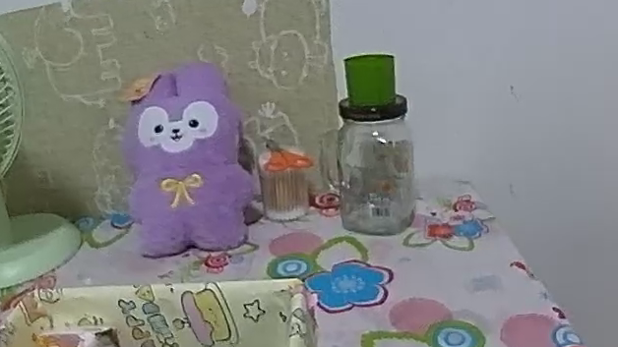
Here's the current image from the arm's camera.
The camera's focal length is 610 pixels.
### If tape were laid horizontally from the left edge of the picture, which would it reach only using more tape, the purple plush toy or the green lid?
The green lid

### If I put my fingers on the right side of the green lid, from the camera's view, are they between the green lid and the purple plush toy?
No

